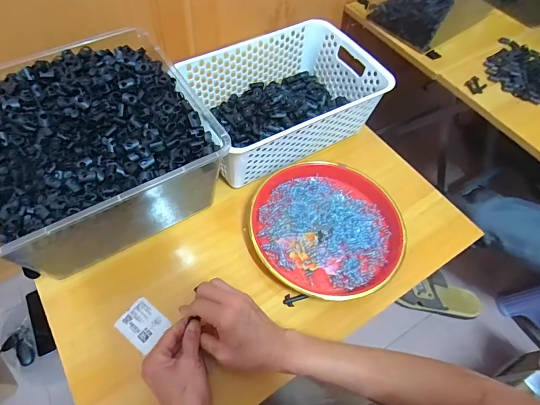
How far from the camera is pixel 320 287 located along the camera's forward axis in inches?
18.85

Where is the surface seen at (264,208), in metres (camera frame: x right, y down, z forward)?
(-0.009, 0.010, 0.531)

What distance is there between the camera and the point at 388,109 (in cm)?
109.1

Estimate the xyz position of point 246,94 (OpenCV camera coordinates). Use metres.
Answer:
(-0.044, -0.196, 0.626)

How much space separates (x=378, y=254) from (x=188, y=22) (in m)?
0.549

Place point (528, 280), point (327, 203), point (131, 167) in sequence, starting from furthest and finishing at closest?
point (528, 280)
point (327, 203)
point (131, 167)

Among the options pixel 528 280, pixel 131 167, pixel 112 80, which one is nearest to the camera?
pixel 131 167

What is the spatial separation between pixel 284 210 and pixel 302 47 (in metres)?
0.333

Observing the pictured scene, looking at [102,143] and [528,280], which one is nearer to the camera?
[102,143]

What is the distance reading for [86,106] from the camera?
17.40 inches

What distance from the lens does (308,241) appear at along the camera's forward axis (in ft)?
1.682

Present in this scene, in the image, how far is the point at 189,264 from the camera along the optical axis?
517 millimetres

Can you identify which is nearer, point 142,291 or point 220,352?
point 220,352

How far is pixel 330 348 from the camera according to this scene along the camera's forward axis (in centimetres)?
38.8

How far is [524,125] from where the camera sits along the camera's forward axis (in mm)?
694

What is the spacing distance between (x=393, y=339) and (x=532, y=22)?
0.862 meters

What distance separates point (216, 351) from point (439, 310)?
788 mm

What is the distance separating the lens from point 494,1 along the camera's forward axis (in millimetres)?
888

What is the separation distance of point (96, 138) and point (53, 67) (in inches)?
5.20

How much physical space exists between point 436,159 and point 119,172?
93.8 cm

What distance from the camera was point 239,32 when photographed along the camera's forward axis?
0.749m

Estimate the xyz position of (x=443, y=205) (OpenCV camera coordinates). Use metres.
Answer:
(0.280, 0.004, 0.583)

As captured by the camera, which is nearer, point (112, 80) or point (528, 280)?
point (112, 80)
